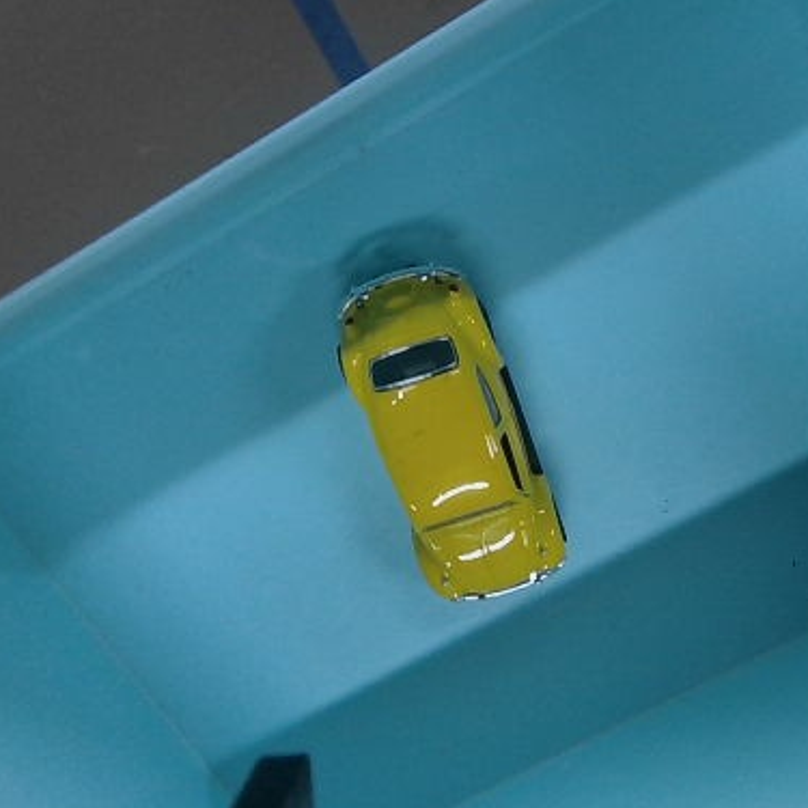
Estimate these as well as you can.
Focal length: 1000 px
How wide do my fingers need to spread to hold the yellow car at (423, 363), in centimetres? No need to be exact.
My estimate is 4 cm.
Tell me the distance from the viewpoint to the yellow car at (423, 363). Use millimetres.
Depth: 277 mm.
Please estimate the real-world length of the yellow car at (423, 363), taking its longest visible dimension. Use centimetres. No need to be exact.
10 cm, roughly.
